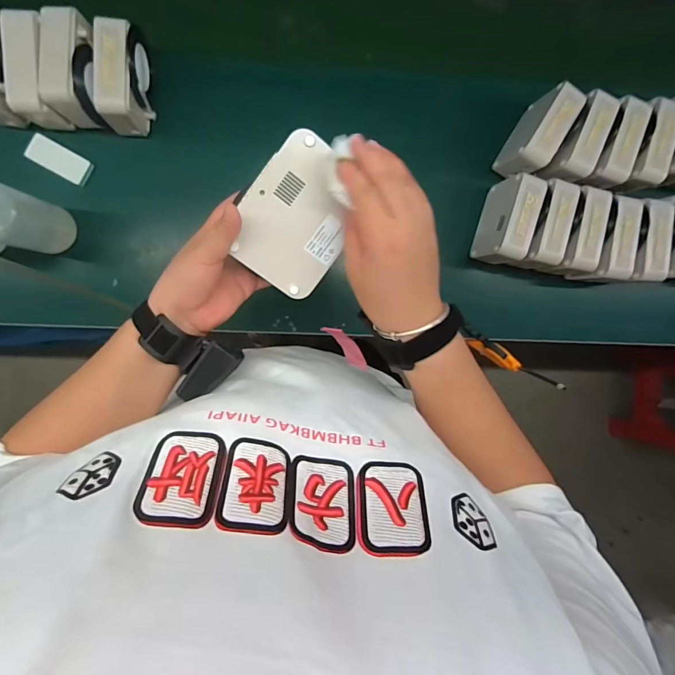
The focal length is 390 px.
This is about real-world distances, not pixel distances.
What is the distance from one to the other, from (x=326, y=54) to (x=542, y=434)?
162.1 centimetres

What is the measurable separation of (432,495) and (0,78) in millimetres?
701

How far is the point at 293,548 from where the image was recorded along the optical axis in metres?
0.209

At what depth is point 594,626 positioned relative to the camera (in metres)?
0.254

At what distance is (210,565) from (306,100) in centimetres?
68.9

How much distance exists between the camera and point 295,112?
0.647 meters

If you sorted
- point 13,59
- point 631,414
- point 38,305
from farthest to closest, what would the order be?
point 631,414 > point 38,305 > point 13,59

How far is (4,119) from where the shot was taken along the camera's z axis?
50.9cm

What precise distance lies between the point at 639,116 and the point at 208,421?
2.390ft

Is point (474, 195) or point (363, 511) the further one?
point (474, 195)

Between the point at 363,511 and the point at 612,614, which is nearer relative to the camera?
the point at 363,511

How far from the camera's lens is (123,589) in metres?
0.176

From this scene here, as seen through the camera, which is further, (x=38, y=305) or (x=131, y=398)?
(x=38, y=305)

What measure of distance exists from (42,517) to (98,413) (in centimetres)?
15.1

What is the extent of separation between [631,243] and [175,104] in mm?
727

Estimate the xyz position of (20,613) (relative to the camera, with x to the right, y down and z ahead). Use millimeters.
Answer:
(-131, 113, 160)

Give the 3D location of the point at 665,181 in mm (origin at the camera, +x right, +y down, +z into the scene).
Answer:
(501, -242, 616)

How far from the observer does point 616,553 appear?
1.561 meters

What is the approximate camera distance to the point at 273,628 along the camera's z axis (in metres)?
0.180

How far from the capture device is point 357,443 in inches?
10.76

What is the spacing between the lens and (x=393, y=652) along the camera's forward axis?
0.613 ft

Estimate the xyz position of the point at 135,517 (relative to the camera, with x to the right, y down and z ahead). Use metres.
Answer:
(-0.104, 0.092, 0.200)

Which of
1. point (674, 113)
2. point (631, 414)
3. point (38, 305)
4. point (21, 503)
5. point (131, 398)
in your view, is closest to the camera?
point (21, 503)
